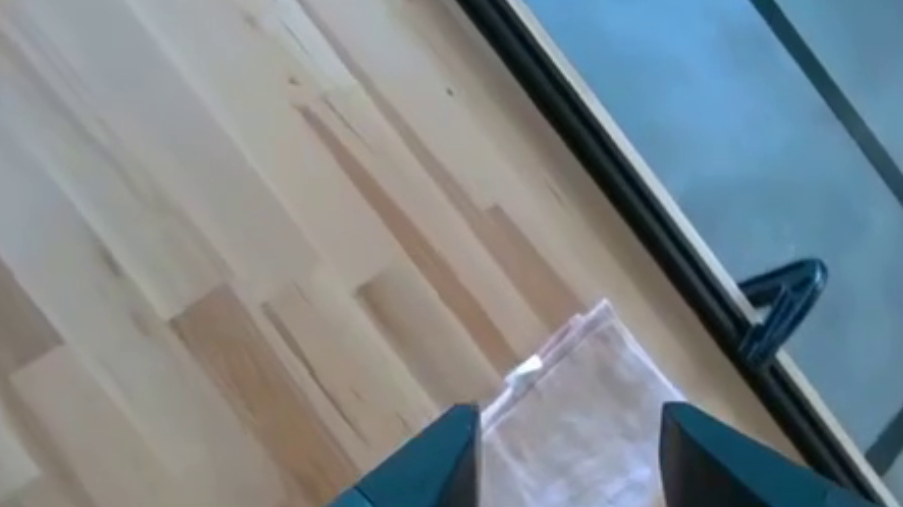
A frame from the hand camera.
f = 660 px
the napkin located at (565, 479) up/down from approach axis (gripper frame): down by 181 millimetres
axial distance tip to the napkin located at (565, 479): 253 millimetres
